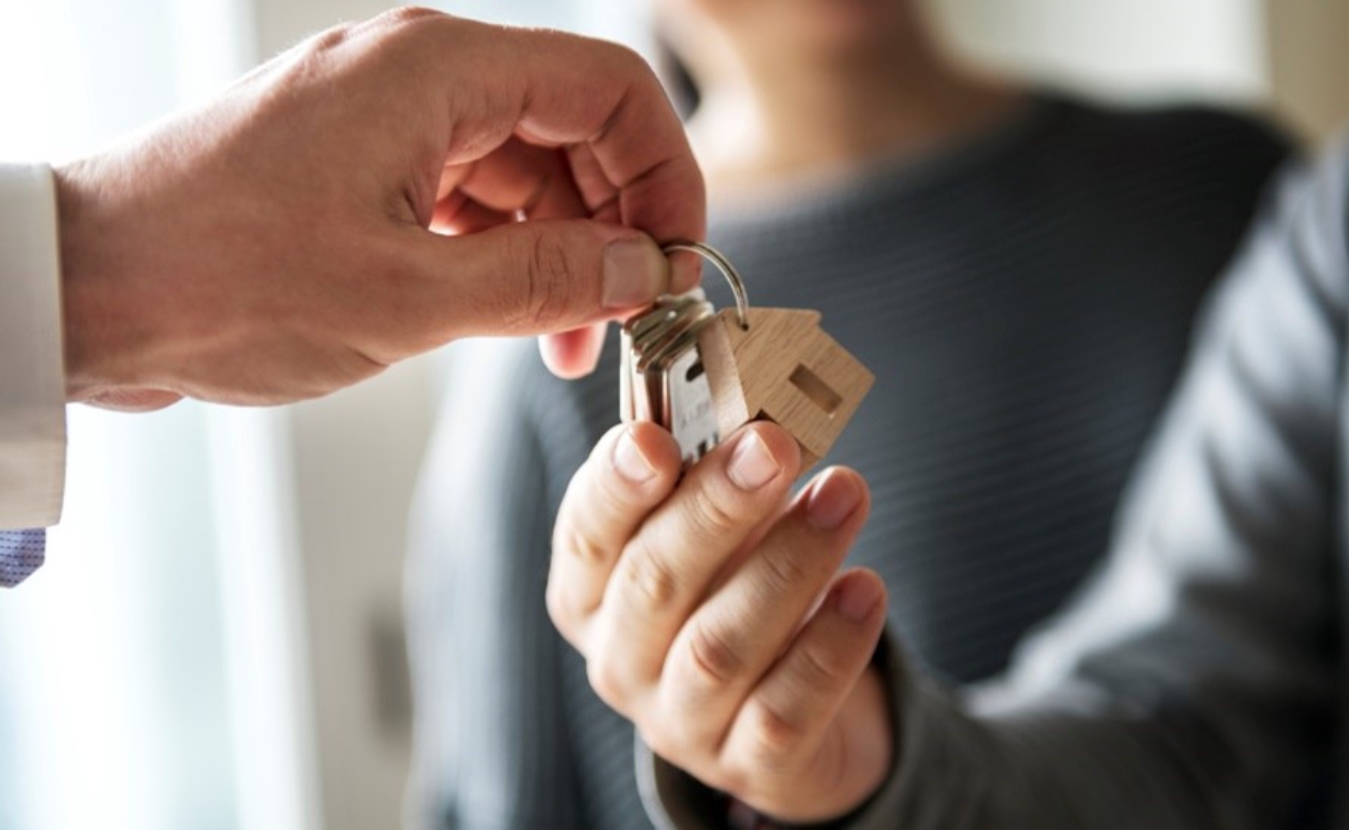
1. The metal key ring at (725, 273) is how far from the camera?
The depth of the metal key ring at (725, 273) is 53.6 cm.
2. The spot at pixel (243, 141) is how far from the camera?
The depth of the spot at pixel (243, 141) is 48.4 cm.
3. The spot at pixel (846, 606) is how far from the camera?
The depth of the spot at pixel (846, 606) is 54.8 cm.
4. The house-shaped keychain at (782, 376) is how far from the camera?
The depth of the house-shaped keychain at (782, 376) is 52.4 cm.
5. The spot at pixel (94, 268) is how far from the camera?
The depth of the spot at pixel (94, 268) is 48.3 cm.
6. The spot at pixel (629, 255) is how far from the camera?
The depth of the spot at pixel (629, 255) is 53.4 cm.
